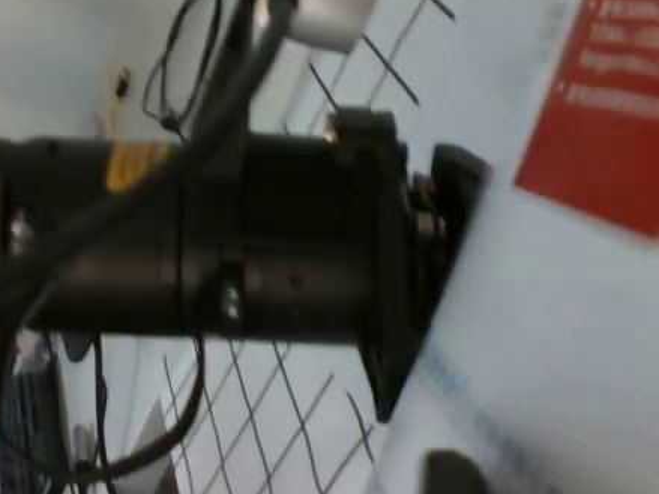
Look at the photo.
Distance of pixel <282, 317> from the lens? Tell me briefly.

It's about 255 mm away.

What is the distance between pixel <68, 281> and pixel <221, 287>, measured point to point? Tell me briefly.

About 43 mm.

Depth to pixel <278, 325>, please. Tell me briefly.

It's about 257 mm away.

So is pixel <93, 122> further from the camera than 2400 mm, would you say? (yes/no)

no

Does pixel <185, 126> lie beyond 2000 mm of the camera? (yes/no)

no

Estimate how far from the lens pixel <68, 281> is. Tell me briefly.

Depth: 252 mm.

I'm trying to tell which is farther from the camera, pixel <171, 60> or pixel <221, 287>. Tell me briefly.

Pixel <171, 60> is farther.

